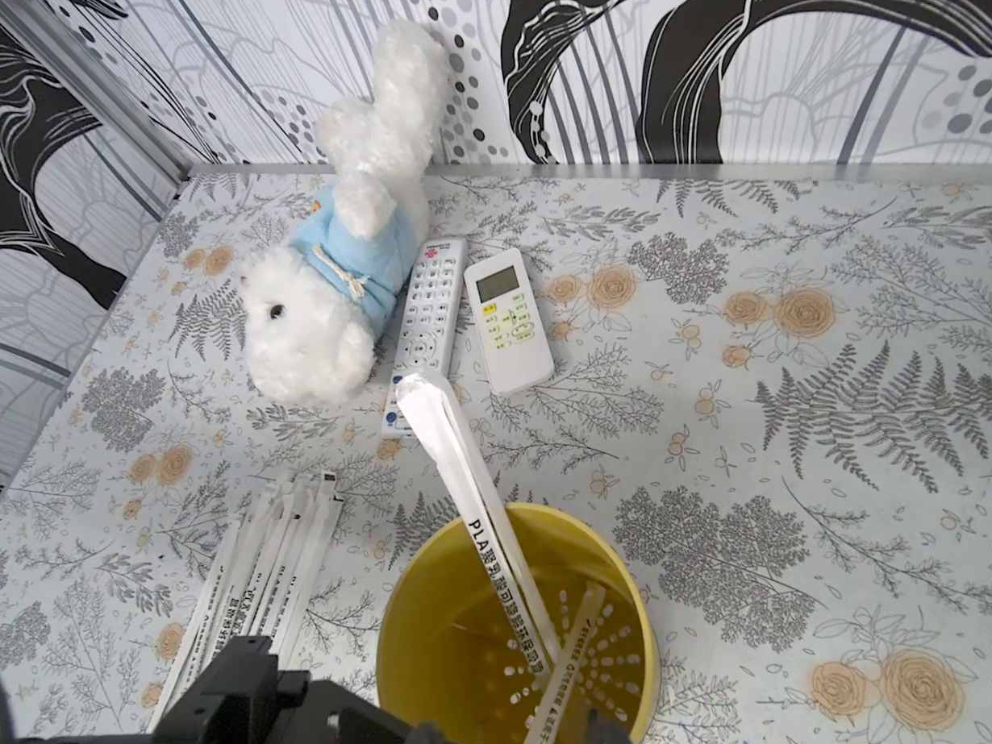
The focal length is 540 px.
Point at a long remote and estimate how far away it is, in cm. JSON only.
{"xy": [434, 293], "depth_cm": 47.7}
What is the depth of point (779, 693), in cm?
31.5
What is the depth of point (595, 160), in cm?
53.2
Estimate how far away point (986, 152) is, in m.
0.408
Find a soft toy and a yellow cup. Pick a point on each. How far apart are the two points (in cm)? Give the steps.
Soft toy: at (321, 289), depth ≈ 42.5 cm
Yellow cup: at (428, 666), depth ≈ 25.9 cm
Gap across the image ≈ 23.8 cm
Depth gap = 42.5 - 25.9 = 16.6 cm
Straight-line distance = √(gap across the image² + depth gap²) = √(23.8² + 16.6²) = 29.0 cm
